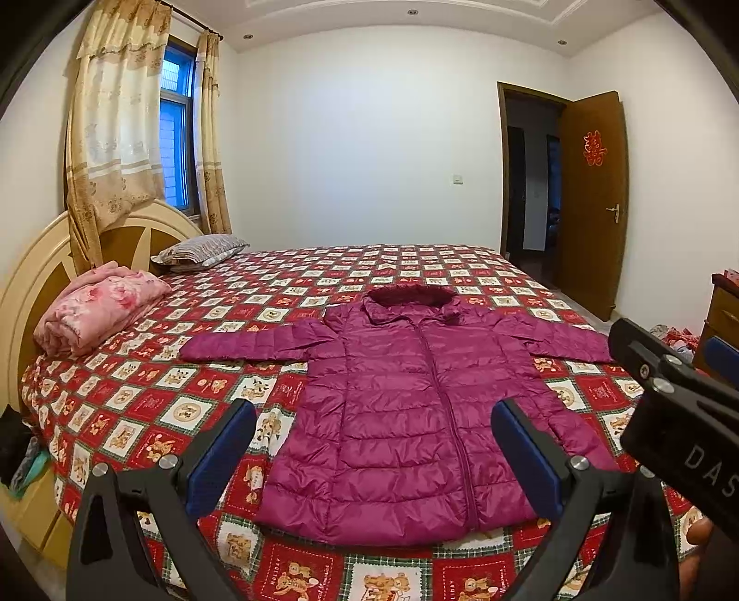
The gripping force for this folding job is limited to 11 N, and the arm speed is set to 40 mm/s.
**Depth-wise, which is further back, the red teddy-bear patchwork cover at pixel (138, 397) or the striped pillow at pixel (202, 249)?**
striped pillow

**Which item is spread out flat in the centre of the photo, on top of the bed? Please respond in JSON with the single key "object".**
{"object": "puffer jacket"}

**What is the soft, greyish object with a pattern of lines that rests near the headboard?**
It is a pillow.

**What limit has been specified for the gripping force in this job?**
The gripping force is limited to 11 N.

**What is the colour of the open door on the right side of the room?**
Brown

